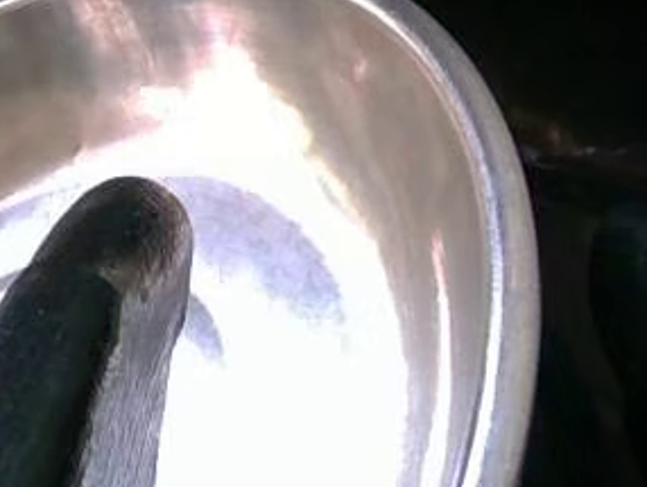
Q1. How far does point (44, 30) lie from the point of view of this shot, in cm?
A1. 17.7 centimeters.

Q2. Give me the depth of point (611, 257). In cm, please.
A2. 9.2 centimeters.

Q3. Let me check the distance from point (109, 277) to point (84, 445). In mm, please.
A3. 16 millimeters.

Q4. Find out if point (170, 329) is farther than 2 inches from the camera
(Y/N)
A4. Y.

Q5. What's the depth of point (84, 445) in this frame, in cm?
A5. 6.2 centimeters.

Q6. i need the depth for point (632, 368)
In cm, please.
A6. 8.9 centimeters.

